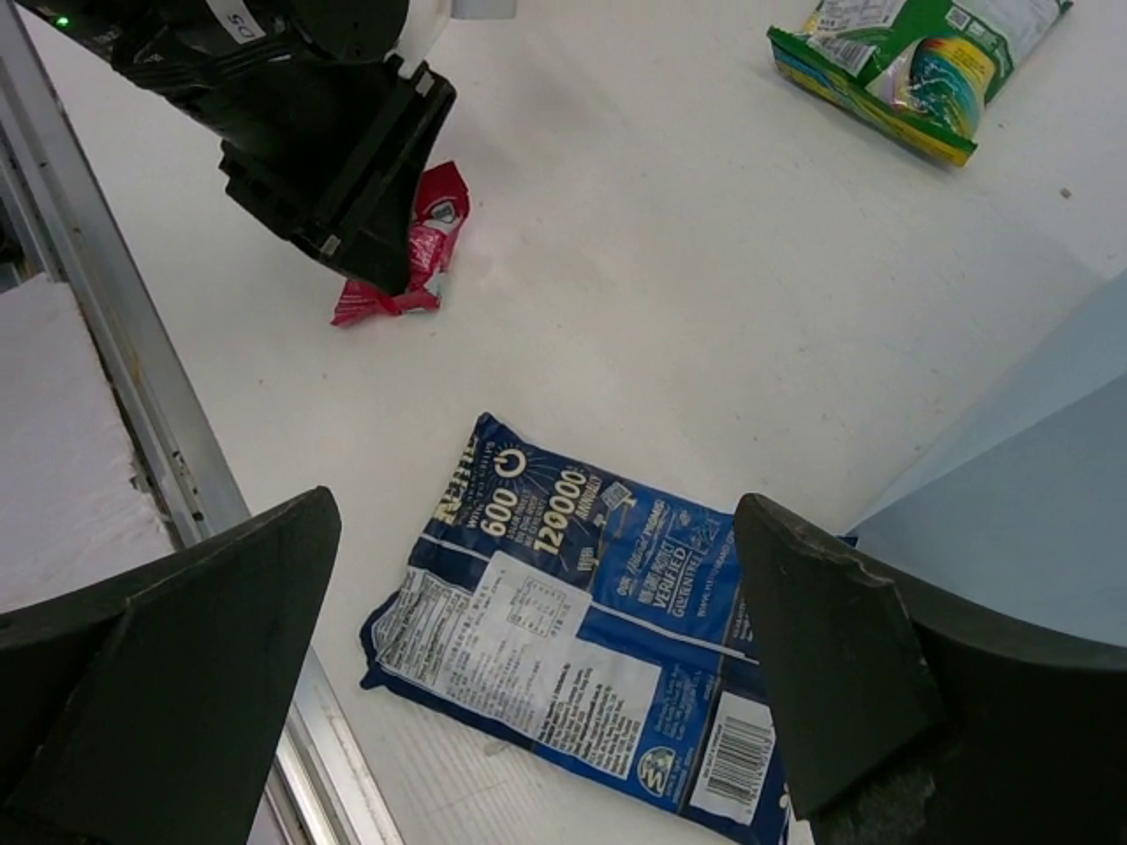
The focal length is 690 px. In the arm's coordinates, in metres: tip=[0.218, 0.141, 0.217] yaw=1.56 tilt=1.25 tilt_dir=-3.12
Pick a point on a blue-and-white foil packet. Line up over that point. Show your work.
Blue-and-white foil packet: at (581, 617)
Spot straight below the gripper: (575, 605)
Offset right in the picture ≈ 0.003 m
Offset up in the picture ≈ -0.005 m
Picture right, in the arm's axes = (cos(yaw), sin(yaw)) = (cos(1.56), sin(1.56)) = (0.011, 1.000)
Picture up, in the arm's axes = (-sin(yaw), cos(yaw)) = (-1.000, 0.011)
Move = offset right * picture right + offset up * picture up = 0.003 * (0.011, 1.000) + (-0.005) * (-1.000, 0.011) = (0.005, 0.003) m
Target = tip + move = (0.218, 0.141) + (0.005, 0.003) = (0.223, 0.144) m
Length of the move = sqrt(0.005^2 + 0.003^2) = 0.006 m
Already lined up (within 0.02 m)? 0.006 < 0.02, so yes
